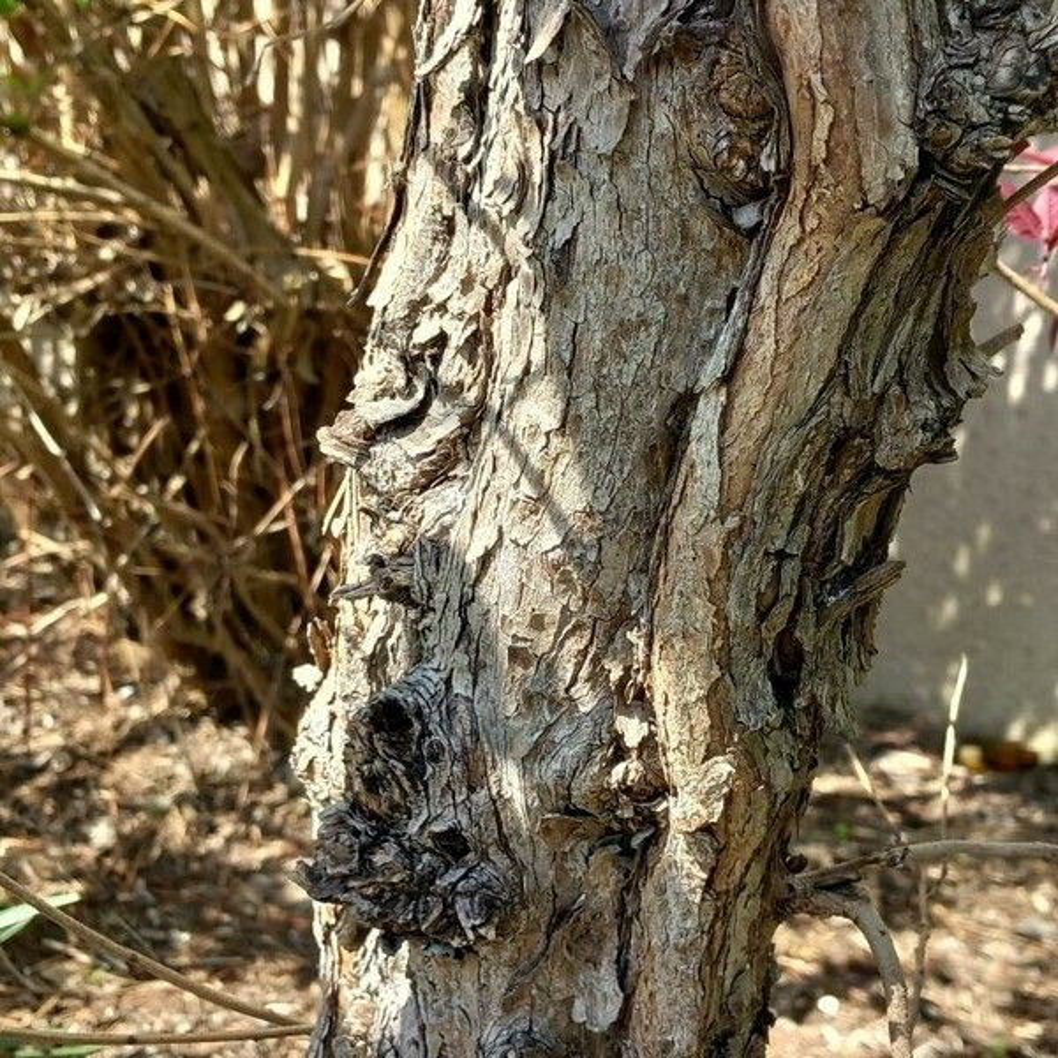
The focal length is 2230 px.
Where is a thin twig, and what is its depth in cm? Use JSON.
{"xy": [944, 831], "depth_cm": 81.2}
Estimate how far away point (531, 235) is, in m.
0.626
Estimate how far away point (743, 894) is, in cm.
66.4
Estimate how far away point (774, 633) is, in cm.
63.8
